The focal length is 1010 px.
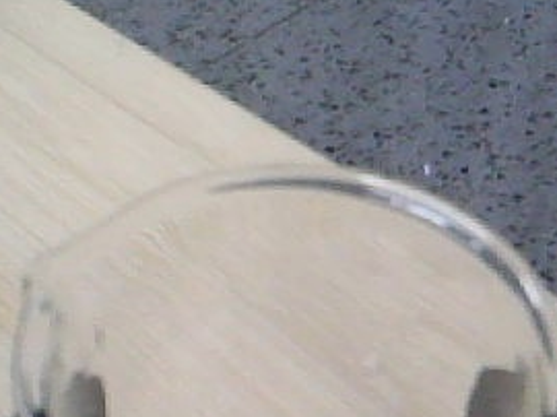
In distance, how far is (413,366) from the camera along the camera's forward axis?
108 mm

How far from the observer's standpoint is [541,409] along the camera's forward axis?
0.304 feet

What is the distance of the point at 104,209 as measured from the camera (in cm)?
18.8

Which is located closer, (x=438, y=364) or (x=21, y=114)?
(x=438, y=364)

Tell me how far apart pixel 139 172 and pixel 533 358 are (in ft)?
0.383

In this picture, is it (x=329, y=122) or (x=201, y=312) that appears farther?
(x=329, y=122)

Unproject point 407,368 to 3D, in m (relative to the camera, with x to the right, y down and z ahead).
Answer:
(0.014, 0.017, 0.108)

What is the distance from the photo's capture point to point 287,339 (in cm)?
11.2

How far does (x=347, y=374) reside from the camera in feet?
0.376

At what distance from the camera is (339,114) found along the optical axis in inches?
9.21

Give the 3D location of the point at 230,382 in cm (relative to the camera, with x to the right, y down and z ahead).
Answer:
(-0.6, 2.0, 11.6)

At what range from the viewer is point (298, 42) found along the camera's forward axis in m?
0.255

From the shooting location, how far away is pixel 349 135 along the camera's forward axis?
228mm

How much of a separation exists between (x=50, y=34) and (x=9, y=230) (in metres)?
0.061

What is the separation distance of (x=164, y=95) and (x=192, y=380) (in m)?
0.107

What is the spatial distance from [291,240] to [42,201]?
10.0cm

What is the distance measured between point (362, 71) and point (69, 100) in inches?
2.88

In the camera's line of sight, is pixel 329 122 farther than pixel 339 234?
Yes

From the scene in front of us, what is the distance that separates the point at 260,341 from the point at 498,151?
0.125 meters

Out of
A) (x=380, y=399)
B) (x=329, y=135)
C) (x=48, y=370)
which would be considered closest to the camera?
(x=48, y=370)

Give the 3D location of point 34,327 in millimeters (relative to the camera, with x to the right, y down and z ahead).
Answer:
(-21, 10, 88)

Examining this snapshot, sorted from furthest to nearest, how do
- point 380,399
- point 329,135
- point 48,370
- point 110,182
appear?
point 329,135 → point 110,182 → point 380,399 → point 48,370

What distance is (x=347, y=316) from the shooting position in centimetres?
10.7
